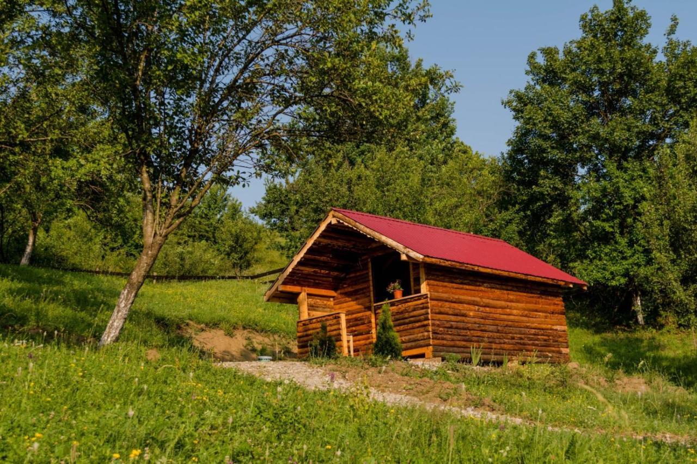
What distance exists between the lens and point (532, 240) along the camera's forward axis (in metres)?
36.9

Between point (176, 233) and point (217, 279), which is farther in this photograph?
point (176, 233)

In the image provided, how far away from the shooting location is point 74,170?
16.1 metres

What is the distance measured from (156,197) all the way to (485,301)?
34.4 ft

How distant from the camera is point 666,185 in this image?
25.4 meters

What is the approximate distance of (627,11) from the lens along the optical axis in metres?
33.1

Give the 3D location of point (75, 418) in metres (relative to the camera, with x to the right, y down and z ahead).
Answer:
(-2.77, 1.89, 5.77)

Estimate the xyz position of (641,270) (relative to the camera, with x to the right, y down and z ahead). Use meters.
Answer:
(13.55, 1.77, 26.27)

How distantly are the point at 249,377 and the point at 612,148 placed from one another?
28.2 m

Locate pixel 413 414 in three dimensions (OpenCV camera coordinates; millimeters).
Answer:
(926, 2593, 8094)

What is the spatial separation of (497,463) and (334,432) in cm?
185

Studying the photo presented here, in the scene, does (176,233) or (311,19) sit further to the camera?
(176,233)

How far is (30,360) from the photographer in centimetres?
741

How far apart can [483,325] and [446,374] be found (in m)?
4.62

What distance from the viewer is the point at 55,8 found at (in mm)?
12398

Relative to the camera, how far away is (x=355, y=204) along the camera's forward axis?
38188 mm

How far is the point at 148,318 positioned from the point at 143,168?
387 inches

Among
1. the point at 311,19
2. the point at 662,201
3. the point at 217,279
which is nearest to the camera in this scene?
the point at 311,19

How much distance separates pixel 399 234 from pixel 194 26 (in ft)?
27.5

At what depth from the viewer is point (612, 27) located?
33344mm

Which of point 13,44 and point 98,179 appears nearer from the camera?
point 13,44

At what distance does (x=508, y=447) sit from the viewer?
637 centimetres

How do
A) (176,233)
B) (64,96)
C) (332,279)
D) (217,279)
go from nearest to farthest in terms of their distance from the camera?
1. (64,96)
2. (332,279)
3. (217,279)
4. (176,233)
